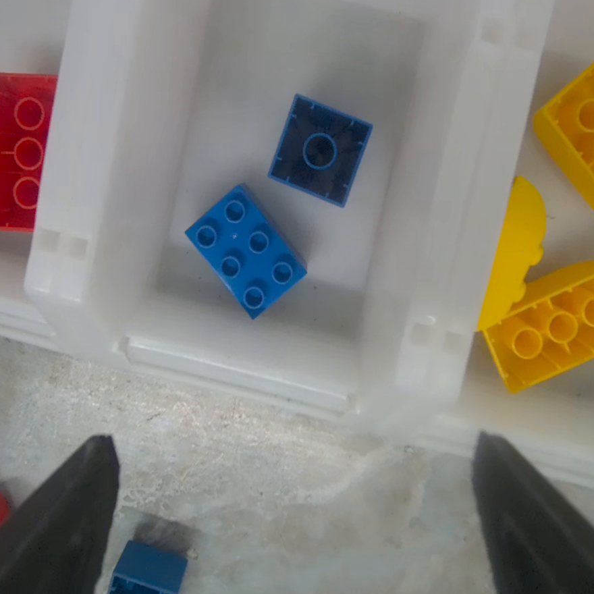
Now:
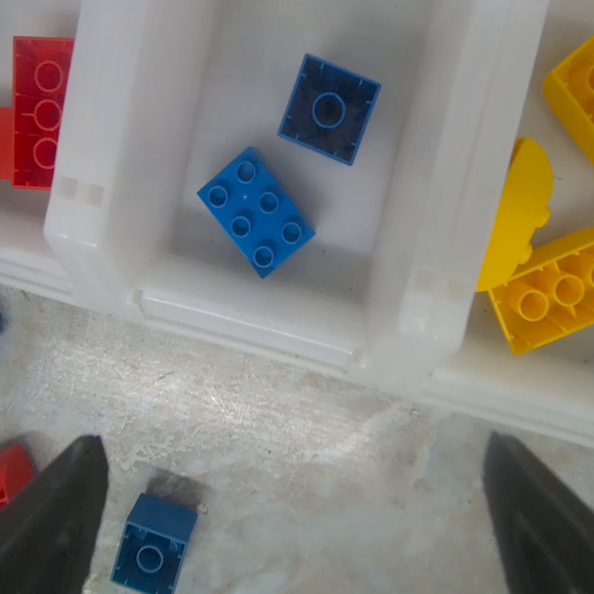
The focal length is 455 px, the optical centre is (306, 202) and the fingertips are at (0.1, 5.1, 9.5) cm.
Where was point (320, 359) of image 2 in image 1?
[313, 403]
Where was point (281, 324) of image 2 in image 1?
[272, 369]
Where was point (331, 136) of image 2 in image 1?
[323, 177]
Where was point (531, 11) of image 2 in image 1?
[525, 58]
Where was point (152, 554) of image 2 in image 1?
out of view
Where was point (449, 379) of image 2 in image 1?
[445, 422]
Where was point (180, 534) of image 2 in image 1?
[169, 583]
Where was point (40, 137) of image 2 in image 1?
[20, 175]
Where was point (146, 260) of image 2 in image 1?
[133, 303]
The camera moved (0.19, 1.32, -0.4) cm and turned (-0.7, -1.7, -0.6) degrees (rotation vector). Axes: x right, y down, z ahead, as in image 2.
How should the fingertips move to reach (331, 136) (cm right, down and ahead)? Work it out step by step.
In image 1: (323, 177)
Lens distortion: small, but non-square pixels can throw off triangulation
Depth by eye ≈ 18.3 cm
Right of the camera ≈ 1.0 cm
Down from the camera ≈ -2.5 cm
Offset = (right, down, depth) - fingertips = (1.0, -2.5, 18.3) - (0.1, 5.1, 9.5) = (0.9, -7.6, 8.8) cm
Between the fingers? no
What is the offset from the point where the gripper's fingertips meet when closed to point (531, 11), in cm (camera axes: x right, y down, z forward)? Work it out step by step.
In image 1: (525, 58)
Lens distortion: small
Without the rotation = (525, 58) rotated by (0.7, 1.7, 0.6) degrees = (544, 52)
Shift in y = 52 - 11 = 41 px
Pixels from centre = 52 - 202 = -150 px
Depth = (focal length * move down - pixels from centre * move ahead) / shift = (455 * 1.32 - (-150) * (-0.4)) / 41 = (600.6 - 60) / 41 = 540.6 / 41 = 13.2 cm
Right of the camera ≈ 6.6 cm
Down from the camera ≈ -5.2 cm
Offset = (right, down, depth) - fingertips = (6.6, -5.2, 13.2) - (0.1, 5.1, 9.5) = (6.5, -10.3, 3.7) cm
Between the fingers? no
